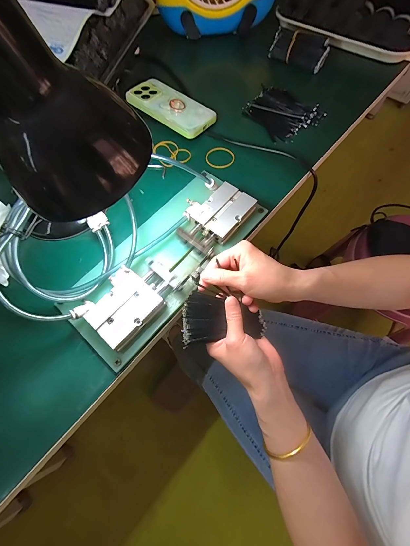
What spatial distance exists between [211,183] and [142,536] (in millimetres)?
1146

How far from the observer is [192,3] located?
1.588 feet

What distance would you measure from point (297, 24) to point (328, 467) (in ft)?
2.54

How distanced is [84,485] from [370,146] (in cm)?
210.0

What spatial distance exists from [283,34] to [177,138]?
1.034 ft

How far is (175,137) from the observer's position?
16.49 inches

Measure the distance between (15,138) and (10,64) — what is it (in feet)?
0.12

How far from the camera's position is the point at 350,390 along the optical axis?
1.411 ft

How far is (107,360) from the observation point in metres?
0.27

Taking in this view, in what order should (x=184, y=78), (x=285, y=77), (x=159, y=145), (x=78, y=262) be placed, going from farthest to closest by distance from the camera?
(x=285, y=77) → (x=184, y=78) → (x=159, y=145) → (x=78, y=262)

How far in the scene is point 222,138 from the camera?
0.41 metres

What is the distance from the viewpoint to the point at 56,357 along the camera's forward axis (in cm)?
45.8

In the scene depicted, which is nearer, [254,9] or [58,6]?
[58,6]

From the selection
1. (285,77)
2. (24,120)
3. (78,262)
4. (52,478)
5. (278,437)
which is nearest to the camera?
(24,120)

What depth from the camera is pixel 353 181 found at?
52.79 inches

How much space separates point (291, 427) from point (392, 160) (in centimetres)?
182.2

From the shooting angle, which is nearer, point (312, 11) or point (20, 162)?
point (20, 162)

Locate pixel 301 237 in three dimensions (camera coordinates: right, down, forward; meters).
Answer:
(0.477, -0.175, 1.226)

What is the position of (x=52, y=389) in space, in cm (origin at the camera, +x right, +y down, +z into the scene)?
(-27.2, 20.9, 44.0)

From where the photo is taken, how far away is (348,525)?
25.1cm

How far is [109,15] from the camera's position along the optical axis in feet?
1.31

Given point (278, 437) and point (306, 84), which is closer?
point (278, 437)

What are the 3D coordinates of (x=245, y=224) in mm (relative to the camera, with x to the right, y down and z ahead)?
(56, -66, 337)
